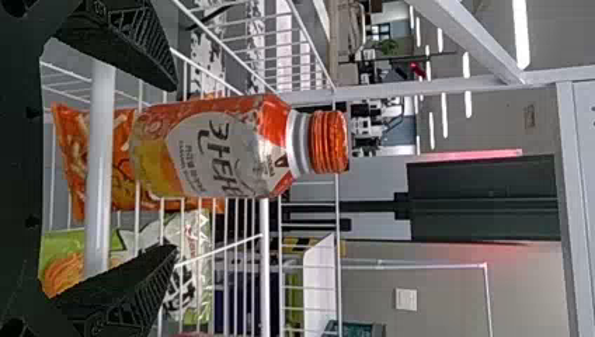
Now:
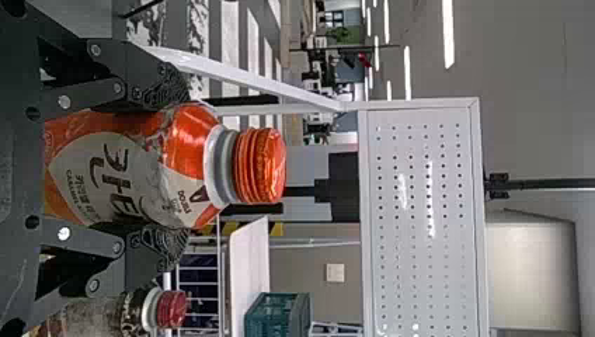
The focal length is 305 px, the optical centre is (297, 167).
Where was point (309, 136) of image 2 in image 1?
[358, 150]
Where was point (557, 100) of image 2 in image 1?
out of view
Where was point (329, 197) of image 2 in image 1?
[408, 212]
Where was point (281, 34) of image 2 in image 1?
[330, 46]
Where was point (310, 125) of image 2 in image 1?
[358, 139]
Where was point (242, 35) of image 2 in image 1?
[294, 48]
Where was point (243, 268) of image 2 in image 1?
[315, 293]
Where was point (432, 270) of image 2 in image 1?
out of view
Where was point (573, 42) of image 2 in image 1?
out of view
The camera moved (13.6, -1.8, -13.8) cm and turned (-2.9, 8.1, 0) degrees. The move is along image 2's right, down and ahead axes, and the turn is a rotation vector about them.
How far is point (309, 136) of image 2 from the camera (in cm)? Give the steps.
In image 1: (358, 150)
Lens distortion: small
Corrected for the turn = (358, 150) rotated by (2.9, -8.1, 0) degrees = (314, 135)
Parallax in x = 314 - 309 = 5 px, too small to triangulate
Depth by eye: about 848.5 cm
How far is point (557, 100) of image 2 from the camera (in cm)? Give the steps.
In image 1: out of view, so can't triangulate
Depth by eye: about 212.1 cm
